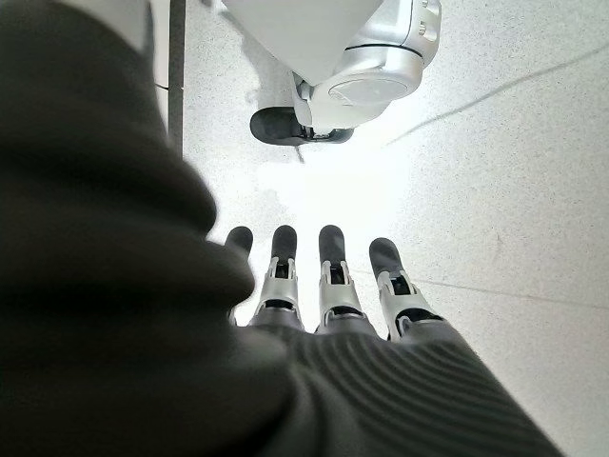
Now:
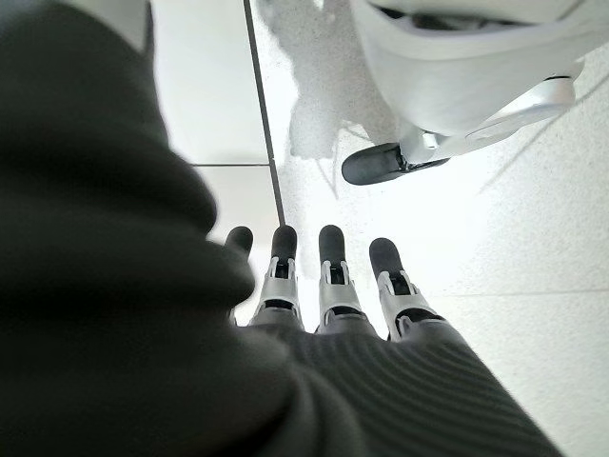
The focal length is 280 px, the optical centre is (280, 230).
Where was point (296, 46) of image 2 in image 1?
out of view
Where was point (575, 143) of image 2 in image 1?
[445, 156]
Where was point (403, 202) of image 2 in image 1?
[299, 171]
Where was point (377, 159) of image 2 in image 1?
[282, 121]
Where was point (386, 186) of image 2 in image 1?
[288, 151]
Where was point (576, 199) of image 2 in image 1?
[432, 204]
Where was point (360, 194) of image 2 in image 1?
[262, 153]
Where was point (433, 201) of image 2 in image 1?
[324, 177]
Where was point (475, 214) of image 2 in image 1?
[354, 198]
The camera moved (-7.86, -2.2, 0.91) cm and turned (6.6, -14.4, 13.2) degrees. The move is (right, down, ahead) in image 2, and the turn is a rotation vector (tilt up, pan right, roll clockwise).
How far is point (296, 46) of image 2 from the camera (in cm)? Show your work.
Match in image 1: out of view, so can't triangulate
Depth by eye ≈ 53.6 cm
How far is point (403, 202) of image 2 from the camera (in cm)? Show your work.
Match in image 1: (299, 171)
Lens distortion: small
With the camera's turn undone = (299, 171) rotated by (-6.6, 14.4, -13.2) degrees = (360, 191)
Parallax in x = 360 - 403 = -43 px
Pixels from centre = 360 - 280 = 80 px
Depth = (focal length × move right - pixels from centre × move ahead) / parallax = (280 × (-7.86) - 80 × 0.91) / (-43) = (-2200.8 - 72.8) / (-43) = -2273.6 / (-43) = 52.9 cm
